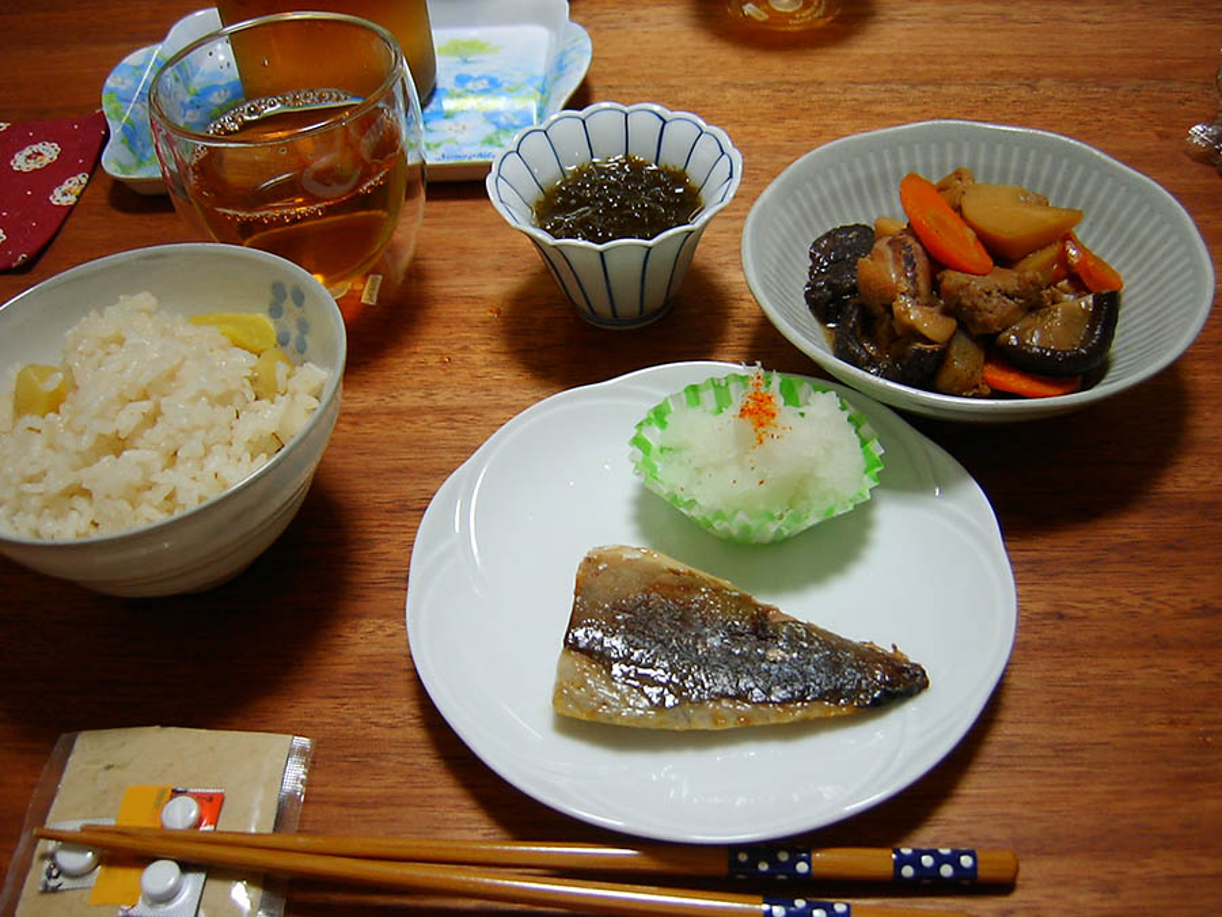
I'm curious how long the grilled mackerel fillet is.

9.5 cm

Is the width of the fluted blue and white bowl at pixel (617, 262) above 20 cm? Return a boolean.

False

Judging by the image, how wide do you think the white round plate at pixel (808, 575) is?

16.8 cm

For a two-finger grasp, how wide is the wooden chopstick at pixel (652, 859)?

0.7 cm

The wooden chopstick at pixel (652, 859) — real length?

22.2 cm

